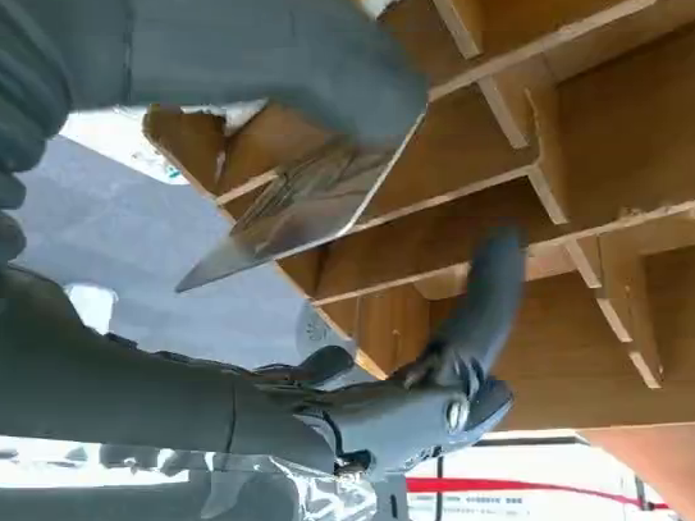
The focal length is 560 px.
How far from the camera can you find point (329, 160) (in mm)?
145

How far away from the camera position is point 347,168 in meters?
0.129

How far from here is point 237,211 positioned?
0.630ft

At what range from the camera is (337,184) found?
0.126 metres

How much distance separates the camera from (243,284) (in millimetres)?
2827

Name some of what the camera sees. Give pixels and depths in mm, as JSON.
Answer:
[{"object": "thin shiny card", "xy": [293, 214], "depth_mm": 130}]
